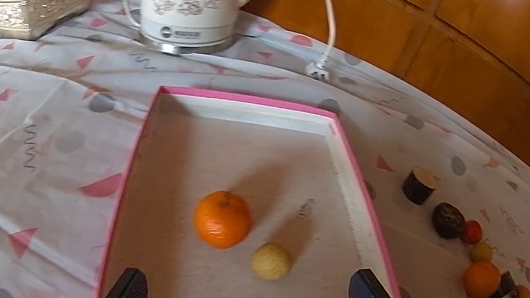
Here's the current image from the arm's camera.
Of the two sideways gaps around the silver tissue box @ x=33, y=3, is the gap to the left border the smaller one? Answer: yes
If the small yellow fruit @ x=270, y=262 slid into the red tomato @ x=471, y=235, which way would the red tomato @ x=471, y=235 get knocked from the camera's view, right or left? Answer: right
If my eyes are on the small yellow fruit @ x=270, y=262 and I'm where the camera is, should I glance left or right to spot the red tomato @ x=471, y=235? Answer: right
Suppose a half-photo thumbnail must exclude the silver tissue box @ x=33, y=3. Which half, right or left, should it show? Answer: right
